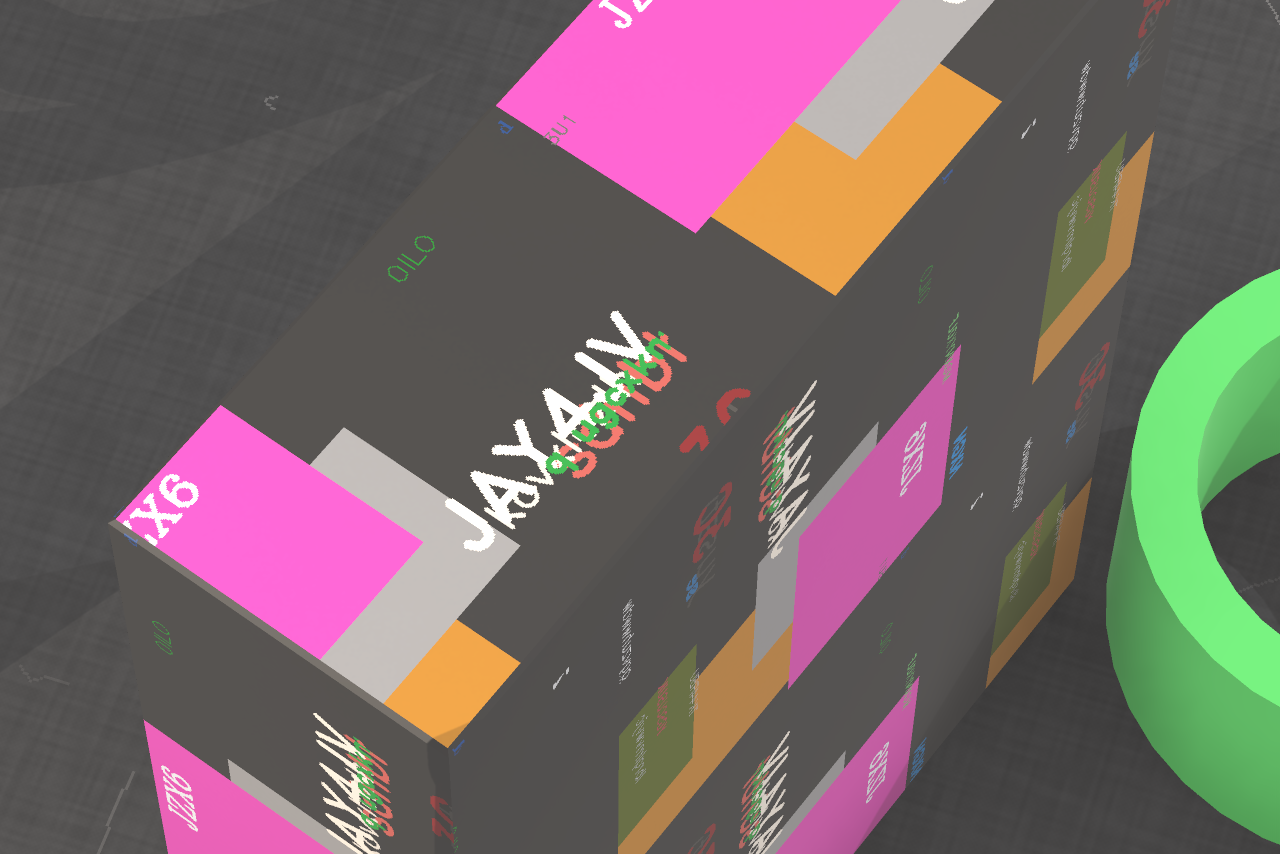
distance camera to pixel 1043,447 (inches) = 31.8
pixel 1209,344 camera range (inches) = 33.5
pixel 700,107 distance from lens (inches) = 26.6
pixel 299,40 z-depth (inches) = 37.0
